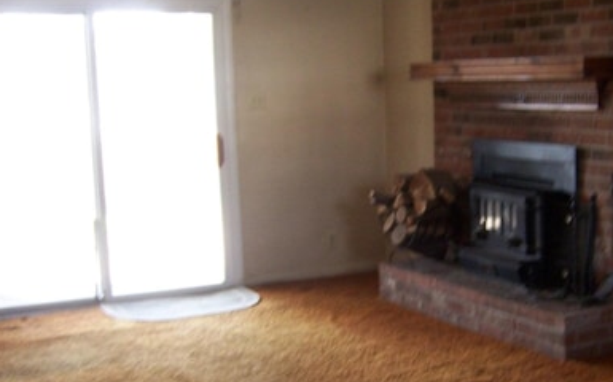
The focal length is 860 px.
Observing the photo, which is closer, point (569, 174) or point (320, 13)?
point (569, 174)

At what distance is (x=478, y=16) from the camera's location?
4991 mm

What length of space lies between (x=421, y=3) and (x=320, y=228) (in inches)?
65.8

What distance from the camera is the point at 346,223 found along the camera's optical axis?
601cm

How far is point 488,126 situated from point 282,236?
166cm

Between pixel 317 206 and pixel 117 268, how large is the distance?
4.55 feet

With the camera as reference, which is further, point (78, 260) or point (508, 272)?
point (78, 260)

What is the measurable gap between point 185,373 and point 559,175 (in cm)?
213

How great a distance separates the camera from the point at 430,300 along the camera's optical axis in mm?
4808

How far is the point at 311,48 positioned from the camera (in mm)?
5763

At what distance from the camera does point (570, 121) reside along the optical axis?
14.2 feet

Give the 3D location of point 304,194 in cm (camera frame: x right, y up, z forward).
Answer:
(-1, -3, 587)

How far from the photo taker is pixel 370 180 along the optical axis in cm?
603

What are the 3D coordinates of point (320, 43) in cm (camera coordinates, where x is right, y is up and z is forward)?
(10, 100, 578)

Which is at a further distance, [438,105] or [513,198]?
[438,105]

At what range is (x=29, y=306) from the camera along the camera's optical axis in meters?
5.32

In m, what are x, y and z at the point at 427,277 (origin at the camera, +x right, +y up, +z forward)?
(0.69, -0.49, 4.83)

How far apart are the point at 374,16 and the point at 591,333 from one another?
9.25 feet

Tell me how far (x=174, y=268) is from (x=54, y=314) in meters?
0.78

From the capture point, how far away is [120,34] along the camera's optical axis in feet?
17.5

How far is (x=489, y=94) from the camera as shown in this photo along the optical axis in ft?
16.1
